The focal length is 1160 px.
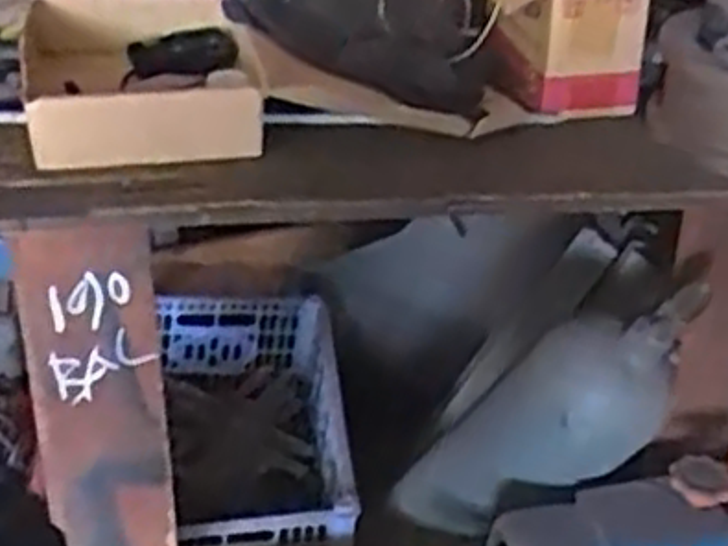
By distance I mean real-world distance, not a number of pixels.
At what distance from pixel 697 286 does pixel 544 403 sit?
0.221m

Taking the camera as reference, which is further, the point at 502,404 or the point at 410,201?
the point at 502,404

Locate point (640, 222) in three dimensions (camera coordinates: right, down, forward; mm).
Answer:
(321, -59, 1338)

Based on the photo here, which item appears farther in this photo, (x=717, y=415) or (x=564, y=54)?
(x=717, y=415)

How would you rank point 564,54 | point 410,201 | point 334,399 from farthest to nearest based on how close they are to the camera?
1. point 334,399
2. point 564,54
3. point 410,201

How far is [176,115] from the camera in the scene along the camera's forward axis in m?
1.074

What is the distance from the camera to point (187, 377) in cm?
170.8

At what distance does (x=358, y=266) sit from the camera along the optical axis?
6.094ft

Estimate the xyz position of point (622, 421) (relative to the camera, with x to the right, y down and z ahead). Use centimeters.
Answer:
(26.3, 15.1, 118.2)

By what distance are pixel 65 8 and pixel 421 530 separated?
0.703m

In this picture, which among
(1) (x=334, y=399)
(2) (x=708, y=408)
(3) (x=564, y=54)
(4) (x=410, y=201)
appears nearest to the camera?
(4) (x=410, y=201)

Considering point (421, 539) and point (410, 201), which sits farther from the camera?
point (421, 539)

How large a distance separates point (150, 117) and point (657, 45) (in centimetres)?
52.4

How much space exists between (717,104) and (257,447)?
82.2cm

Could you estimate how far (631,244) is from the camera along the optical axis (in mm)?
1323

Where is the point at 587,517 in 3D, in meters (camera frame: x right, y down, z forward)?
(0.227, 0.248, 1.181)

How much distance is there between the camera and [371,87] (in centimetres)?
115.8

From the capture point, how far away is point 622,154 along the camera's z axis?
1107 millimetres

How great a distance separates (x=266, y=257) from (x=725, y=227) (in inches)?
38.12

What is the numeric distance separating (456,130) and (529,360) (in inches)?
11.09

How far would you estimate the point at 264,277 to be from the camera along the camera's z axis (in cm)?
197.4

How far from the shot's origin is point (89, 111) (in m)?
1.100

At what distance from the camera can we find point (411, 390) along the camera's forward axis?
183.9 cm
